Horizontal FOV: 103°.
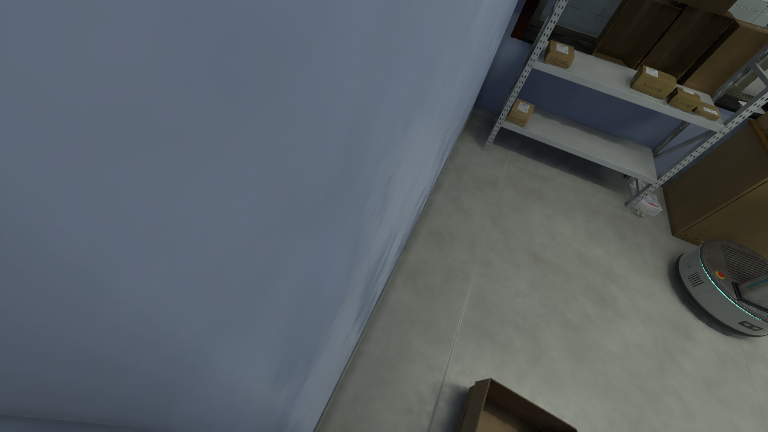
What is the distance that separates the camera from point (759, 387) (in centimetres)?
168.2

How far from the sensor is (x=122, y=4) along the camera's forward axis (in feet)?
0.22

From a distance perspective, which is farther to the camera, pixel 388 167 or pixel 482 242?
pixel 482 242

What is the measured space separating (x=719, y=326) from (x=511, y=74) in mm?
2170

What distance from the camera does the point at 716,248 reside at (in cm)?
192.9

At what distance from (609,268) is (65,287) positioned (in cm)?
252.6

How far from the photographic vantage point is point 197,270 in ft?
0.42

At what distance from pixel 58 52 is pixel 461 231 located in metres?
2.06

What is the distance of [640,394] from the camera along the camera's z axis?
61.71 inches

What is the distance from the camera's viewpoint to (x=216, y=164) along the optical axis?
0.370ft

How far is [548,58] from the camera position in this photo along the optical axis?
195.2 centimetres

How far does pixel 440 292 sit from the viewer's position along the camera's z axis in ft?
5.73

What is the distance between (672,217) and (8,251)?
128.50 inches

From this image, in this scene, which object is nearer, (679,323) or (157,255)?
(157,255)

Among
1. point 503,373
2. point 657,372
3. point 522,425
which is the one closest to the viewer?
point 522,425

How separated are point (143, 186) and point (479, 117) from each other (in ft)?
10.13

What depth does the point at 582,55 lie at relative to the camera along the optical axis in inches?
84.05

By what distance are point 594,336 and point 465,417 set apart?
96.6cm

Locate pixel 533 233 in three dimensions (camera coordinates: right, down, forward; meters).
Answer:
(1.033, 0.121, 2.112)

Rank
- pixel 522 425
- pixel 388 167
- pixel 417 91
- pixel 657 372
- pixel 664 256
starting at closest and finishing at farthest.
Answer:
pixel 417 91, pixel 388 167, pixel 522 425, pixel 657 372, pixel 664 256

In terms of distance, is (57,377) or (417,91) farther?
(417,91)

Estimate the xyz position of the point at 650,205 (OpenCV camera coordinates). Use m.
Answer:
(2.048, -0.081, 2.349)

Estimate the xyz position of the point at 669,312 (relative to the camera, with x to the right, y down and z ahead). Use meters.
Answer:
(1.763, 0.596, 1.888)
